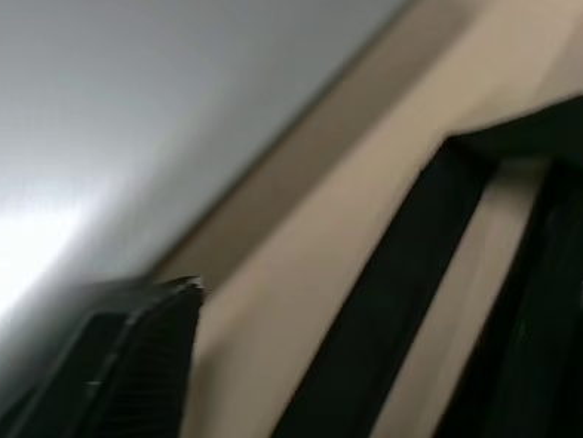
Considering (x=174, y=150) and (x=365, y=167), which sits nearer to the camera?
(x=174, y=150)

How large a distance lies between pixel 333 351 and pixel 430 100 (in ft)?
0.31

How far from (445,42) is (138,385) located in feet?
0.57

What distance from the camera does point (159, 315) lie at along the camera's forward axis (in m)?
0.08

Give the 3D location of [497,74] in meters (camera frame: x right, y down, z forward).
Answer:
(0.073, -0.051, 0.202)

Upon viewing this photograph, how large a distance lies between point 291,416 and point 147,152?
6.2 cm

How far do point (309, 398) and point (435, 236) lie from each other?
0.06 m

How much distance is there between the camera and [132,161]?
0.367 feet

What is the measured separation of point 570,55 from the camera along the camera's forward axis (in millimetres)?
218

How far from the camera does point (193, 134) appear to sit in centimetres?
12.6

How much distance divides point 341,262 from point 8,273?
7.8 cm

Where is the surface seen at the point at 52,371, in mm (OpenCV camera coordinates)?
(-27, 17, 66)

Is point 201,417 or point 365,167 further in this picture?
point 365,167

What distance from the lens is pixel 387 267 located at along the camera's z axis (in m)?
0.15

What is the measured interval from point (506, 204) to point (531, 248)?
0.059 feet

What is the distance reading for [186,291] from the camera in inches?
3.61

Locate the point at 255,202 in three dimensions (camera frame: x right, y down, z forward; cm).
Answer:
(-0.9, -0.4, 15.1)

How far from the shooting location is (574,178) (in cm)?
15.4

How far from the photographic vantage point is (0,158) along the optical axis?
9.9 cm

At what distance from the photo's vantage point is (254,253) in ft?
0.46

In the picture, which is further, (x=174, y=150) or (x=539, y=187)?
(x=539, y=187)
